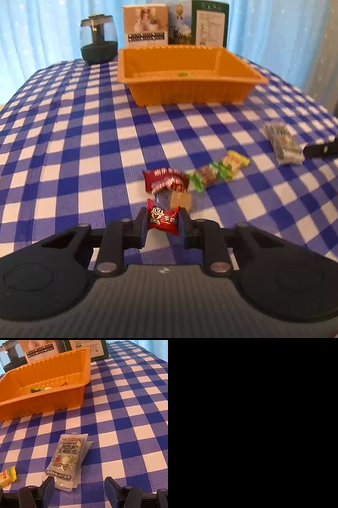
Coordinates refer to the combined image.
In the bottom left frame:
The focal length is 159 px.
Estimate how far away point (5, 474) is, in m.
0.224
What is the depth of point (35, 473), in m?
0.226
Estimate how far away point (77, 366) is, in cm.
40.2
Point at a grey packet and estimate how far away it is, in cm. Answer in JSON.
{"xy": [68, 459], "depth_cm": 20.2}
